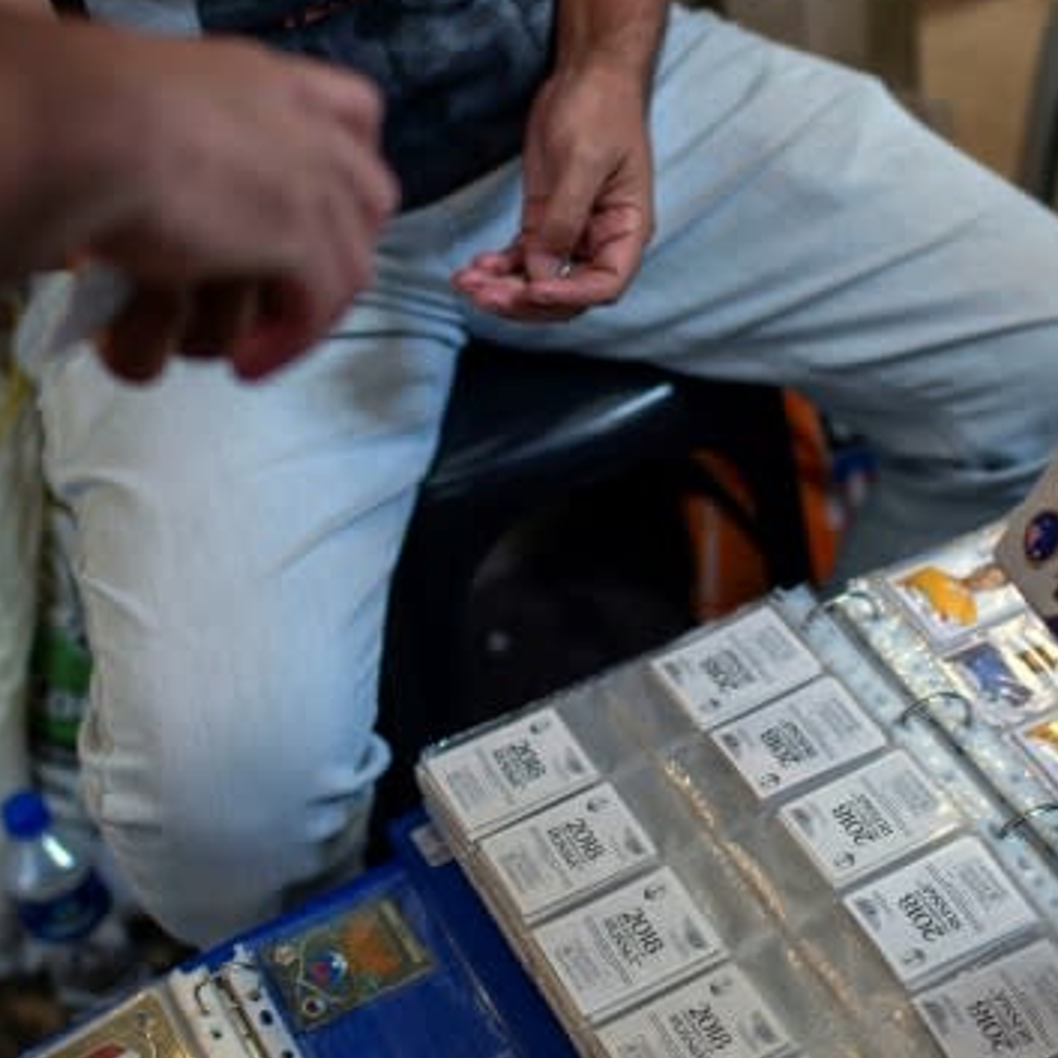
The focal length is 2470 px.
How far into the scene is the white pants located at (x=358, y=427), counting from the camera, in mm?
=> ~1440 millimeters.
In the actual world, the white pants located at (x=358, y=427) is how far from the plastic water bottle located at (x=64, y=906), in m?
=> ~0.452 meters.
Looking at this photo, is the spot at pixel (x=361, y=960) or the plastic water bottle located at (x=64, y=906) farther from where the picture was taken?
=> The plastic water bottle located at (x=64, y=906).
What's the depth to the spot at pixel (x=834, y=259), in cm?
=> ~153.1 centimeters.
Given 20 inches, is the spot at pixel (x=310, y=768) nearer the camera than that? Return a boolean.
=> False
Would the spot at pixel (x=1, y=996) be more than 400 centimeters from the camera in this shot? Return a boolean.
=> False
